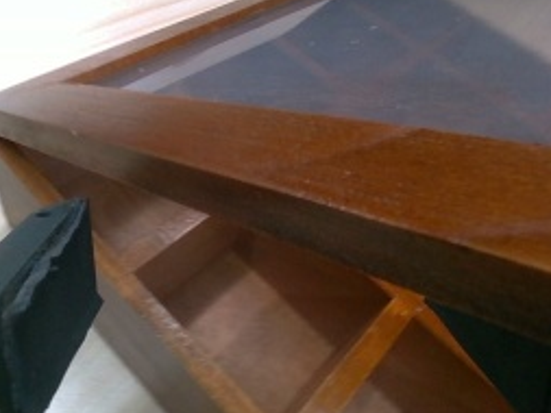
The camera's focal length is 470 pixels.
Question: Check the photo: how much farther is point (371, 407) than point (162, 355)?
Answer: 6.5 cm

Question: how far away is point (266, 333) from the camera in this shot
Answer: 18.7 cm

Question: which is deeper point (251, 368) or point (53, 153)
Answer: point (251, 368)

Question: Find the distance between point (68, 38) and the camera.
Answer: 25.6 cm

